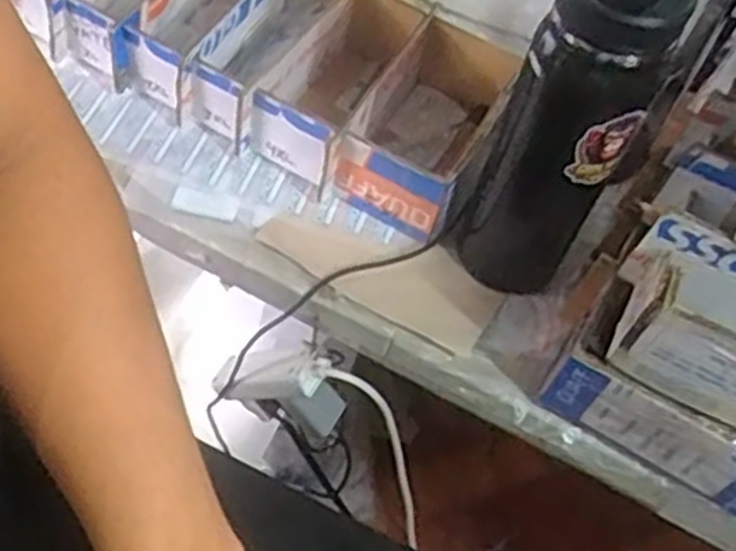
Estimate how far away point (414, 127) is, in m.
0.64
